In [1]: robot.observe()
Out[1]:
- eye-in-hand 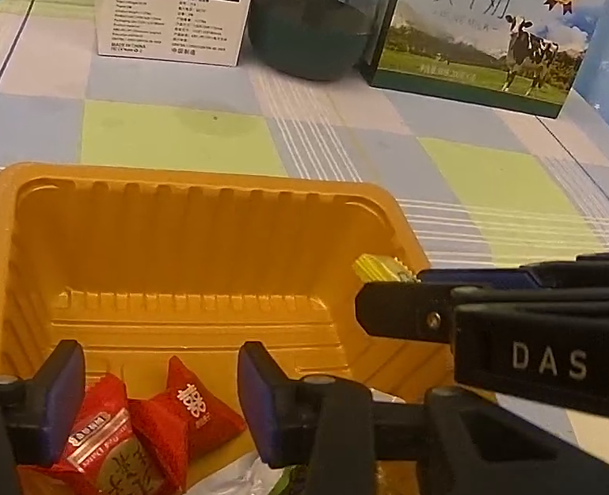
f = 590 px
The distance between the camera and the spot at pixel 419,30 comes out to 56.6 cm.
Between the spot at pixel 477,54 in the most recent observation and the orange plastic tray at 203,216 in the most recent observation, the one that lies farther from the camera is the spot at pixel 477,54 in the most recent observation.
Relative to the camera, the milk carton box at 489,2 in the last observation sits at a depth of 56.3 cm.
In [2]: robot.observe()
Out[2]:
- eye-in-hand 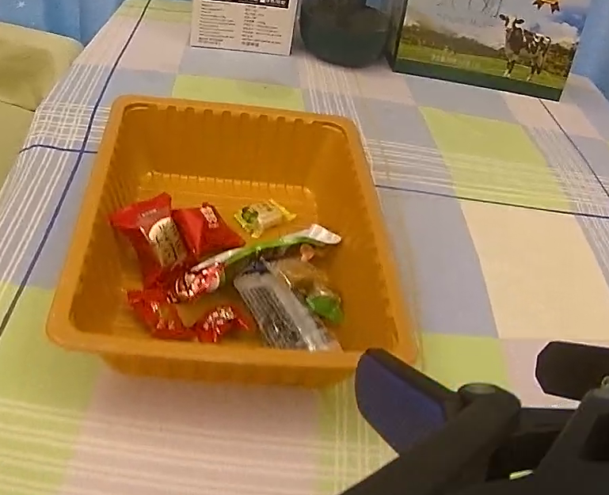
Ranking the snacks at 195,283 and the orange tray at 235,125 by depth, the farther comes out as the orange tray.
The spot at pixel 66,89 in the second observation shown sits 59.8 cm from the camera.
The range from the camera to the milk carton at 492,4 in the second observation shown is 71.9 cm.
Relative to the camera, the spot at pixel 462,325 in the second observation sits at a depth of 46.0 cm.
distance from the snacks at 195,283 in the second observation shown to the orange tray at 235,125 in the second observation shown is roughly 17.4 cm
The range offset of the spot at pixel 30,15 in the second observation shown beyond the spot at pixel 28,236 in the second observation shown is 76.1 cm.
